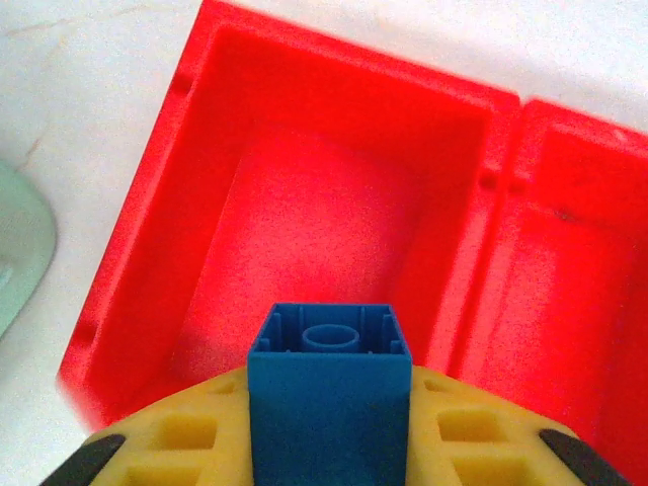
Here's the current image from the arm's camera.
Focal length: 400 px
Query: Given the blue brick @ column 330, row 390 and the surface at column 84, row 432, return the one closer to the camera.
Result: The blue brick @ column 330, row 390.
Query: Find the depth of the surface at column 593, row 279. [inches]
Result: Approx. 8.3 inches.
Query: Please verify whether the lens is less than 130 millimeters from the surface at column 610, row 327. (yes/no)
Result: No.
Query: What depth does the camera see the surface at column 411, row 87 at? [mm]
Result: Approx. 143 millimeters.
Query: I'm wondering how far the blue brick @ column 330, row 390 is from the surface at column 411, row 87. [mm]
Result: Approx. 114 millimeters.
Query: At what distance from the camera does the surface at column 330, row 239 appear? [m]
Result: Approx. 0.209 meters.
